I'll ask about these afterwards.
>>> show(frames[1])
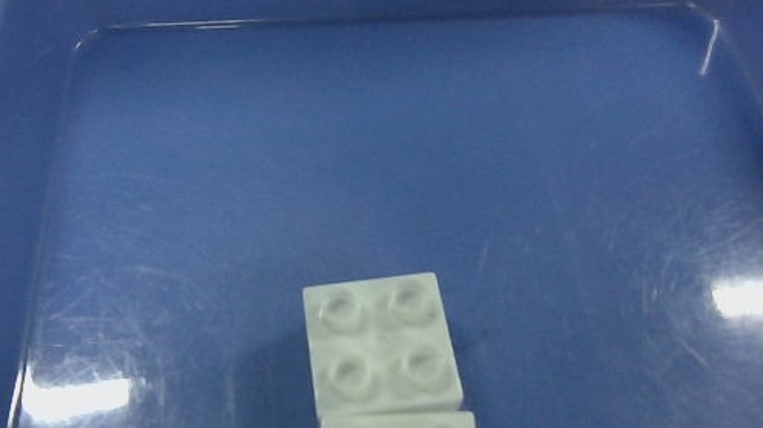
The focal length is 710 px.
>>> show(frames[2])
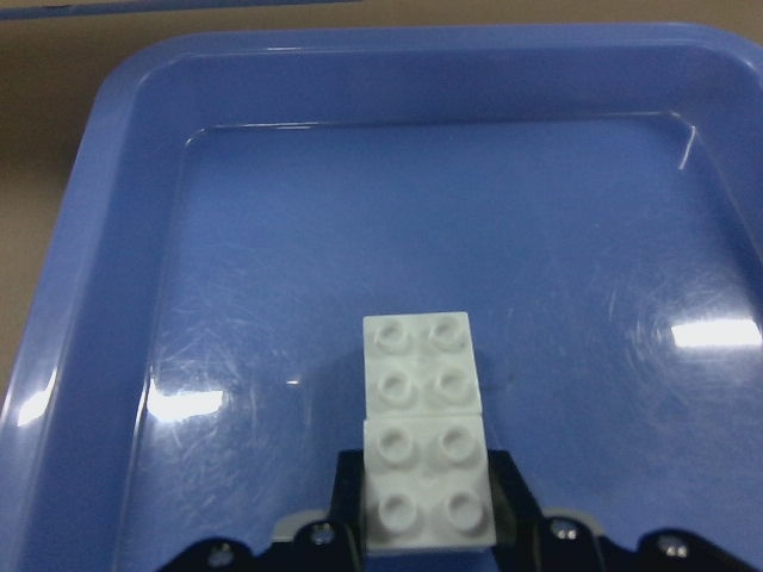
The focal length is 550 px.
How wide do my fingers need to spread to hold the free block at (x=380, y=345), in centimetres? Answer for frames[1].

3.1

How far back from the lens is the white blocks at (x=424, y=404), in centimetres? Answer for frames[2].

15.3

